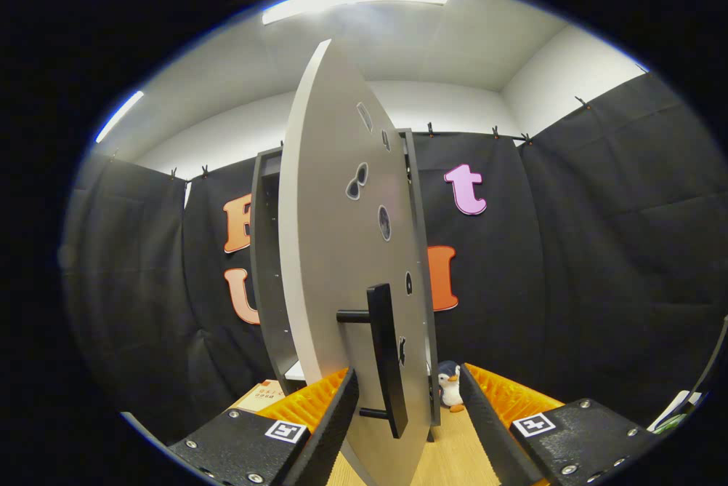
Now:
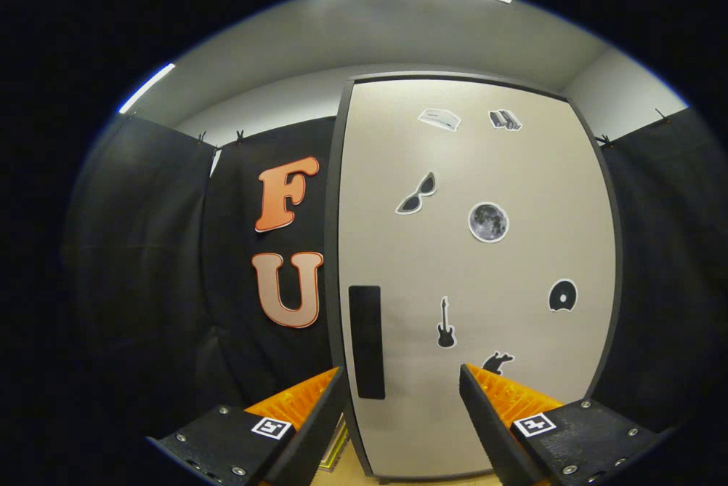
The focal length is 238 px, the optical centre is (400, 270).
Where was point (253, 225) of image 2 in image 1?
[222, 248]
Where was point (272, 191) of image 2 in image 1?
[234, 219]
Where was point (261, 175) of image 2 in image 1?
[225, 206]
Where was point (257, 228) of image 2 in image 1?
[226, 249]
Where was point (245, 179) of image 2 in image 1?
[212, 208]
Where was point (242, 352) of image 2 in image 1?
[223, 349]
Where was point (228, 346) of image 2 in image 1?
[212, 345]
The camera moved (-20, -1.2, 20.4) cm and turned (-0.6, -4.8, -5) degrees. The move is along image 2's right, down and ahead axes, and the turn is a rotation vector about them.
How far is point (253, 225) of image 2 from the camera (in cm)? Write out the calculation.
Same point in image 1: (222, 248)
Lens distortion: too large to triangulate
Depth ≈ 75.5 cm
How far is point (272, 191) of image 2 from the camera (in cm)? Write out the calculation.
Same point in image 1: (234, 219)
Lens distortion: too large to triangulate
Depth ≈ 75.7 cm
